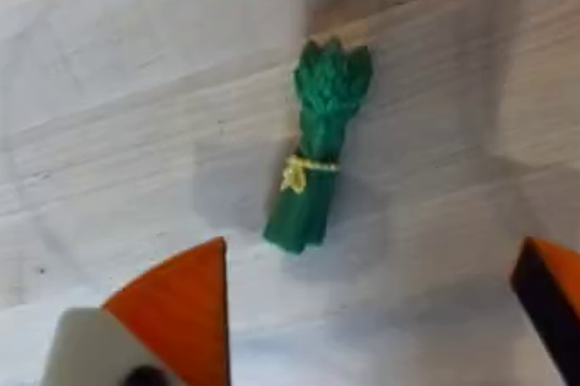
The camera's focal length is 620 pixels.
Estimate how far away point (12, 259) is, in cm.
35.4
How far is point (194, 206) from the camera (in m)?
0.33
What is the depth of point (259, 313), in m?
0.34
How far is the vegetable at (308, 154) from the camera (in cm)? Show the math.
Real size ≈ 9.8 cm
Edge pixels: (280, 248), (342, 43)
Size in the image = √((342 - 280)² + (248 - 43)²) = 214 px
Distance = focal length · real size / size in the image = 620 · 9.8 / 214 = 28.4 cm
